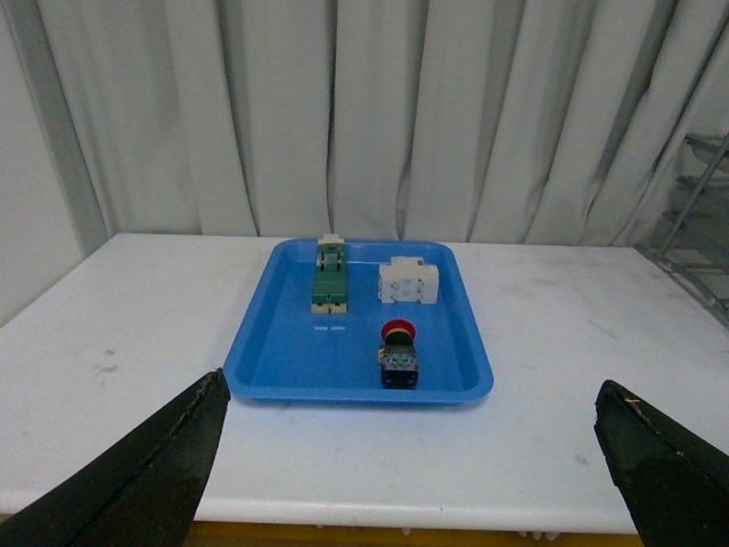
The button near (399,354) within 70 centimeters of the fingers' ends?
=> yes
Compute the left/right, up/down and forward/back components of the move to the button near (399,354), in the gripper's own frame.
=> 2.7 centimeters right / 22.8 centimeters down / 28.6 centimeters forward
